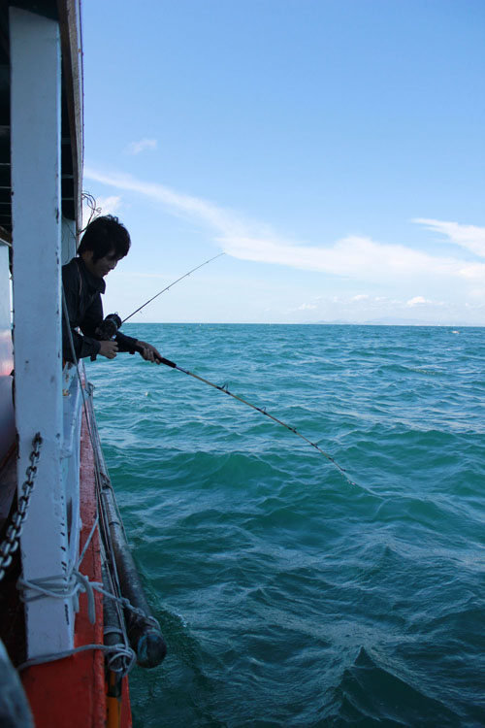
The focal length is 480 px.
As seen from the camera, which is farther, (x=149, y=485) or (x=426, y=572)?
(x=149, y=485)

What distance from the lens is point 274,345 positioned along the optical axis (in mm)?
40156

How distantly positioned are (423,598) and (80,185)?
4755 mm

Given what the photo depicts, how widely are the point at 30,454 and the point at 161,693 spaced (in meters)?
2.63

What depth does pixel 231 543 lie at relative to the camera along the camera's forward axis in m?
5.73

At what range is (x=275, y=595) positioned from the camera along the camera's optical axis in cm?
466

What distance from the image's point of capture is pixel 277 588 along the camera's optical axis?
478 centimetres

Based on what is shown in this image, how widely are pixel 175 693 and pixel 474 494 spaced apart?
595 centimetres

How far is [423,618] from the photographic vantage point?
431 centimetres

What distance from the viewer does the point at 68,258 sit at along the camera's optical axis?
5.77m

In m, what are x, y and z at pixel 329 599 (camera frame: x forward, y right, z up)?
(4.62, 0.83, -2.24)

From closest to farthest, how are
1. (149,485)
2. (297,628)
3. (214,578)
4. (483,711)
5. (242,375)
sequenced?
(483,711) < (297,628) < (214,578) < (149,485) < (242,375)

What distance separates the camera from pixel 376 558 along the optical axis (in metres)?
5.37

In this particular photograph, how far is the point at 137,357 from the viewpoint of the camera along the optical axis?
29953mm

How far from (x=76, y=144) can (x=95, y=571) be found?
86.2 inches

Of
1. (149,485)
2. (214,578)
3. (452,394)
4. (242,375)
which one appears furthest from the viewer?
(242,375)

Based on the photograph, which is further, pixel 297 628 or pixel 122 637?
pixel 297 628

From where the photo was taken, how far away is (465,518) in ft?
21.8

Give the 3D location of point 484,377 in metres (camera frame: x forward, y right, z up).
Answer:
(20.19, 10.08, -0.55)

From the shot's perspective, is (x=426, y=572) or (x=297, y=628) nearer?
(x=297, y=628)

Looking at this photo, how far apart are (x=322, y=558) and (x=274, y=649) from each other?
64.6 inches

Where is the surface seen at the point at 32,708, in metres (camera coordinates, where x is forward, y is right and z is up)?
(1.65, -0.72, -1.17)

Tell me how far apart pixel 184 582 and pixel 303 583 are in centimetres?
119
